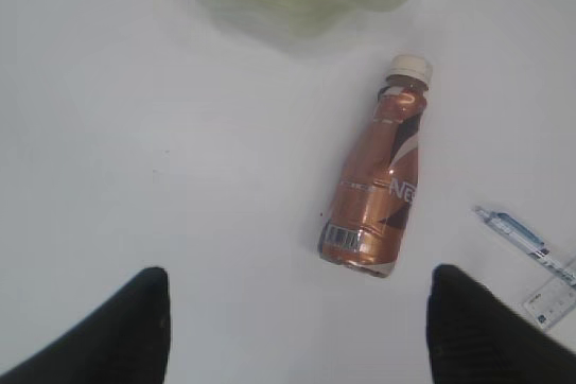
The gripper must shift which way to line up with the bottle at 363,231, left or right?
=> right
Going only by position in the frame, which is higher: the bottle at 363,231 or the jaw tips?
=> the bottle at 363,231
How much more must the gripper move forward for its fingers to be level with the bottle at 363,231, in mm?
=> ~219 mm
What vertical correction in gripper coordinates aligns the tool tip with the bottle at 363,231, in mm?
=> down 99 mm
